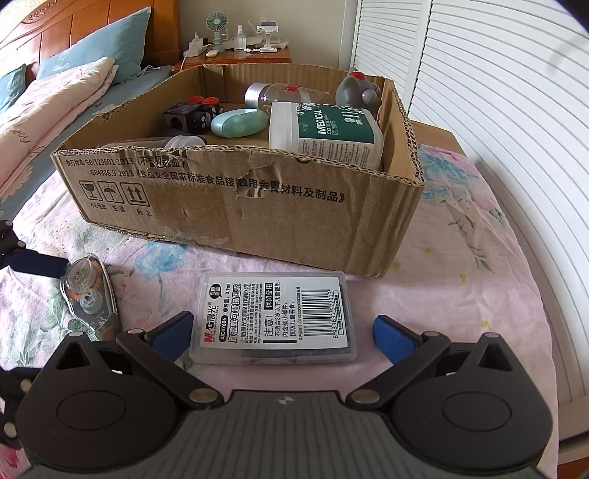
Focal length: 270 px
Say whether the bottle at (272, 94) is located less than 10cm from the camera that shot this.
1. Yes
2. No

2

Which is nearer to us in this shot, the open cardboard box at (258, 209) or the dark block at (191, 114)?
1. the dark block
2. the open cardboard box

2

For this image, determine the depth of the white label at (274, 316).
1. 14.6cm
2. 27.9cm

1

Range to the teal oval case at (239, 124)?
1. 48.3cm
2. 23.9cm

2

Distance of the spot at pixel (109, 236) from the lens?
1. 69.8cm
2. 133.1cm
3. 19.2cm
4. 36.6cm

3

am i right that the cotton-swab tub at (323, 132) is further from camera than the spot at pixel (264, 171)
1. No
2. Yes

2

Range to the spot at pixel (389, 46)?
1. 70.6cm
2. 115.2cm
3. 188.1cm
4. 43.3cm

1

